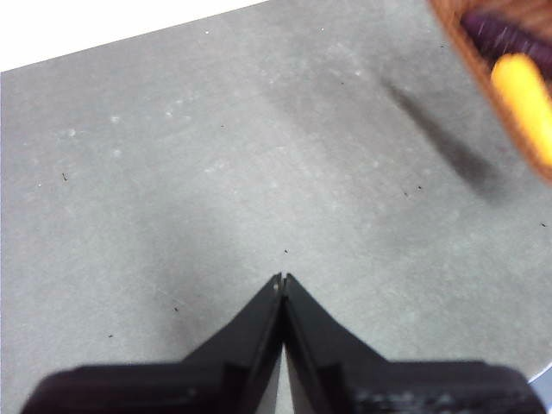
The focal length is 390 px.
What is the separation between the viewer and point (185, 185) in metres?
0.542

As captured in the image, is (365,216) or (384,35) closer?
(365,216)

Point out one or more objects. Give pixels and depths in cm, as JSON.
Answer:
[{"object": "basket", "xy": [484, 64], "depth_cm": 37.2}]

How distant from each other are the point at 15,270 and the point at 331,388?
519mm

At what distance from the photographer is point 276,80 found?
66.8cm

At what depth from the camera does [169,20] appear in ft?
2.426

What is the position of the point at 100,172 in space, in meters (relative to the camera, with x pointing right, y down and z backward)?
(-0.255, -0.050, -0.550)

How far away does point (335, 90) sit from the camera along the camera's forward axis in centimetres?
65.8

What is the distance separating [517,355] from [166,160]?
499 mm

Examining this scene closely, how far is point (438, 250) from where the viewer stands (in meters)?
0.494

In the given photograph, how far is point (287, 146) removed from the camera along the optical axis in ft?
1.923

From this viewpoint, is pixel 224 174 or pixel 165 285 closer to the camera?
pixel 165 285

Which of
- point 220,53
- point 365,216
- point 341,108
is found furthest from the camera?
point 220,53

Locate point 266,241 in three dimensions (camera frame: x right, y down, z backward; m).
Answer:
(-0.020, 0.044, -0.495)

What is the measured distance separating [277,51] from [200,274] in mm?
447

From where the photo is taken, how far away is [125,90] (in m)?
0.643

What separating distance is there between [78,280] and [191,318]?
145 millimetres

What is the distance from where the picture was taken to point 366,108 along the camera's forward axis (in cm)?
63.3
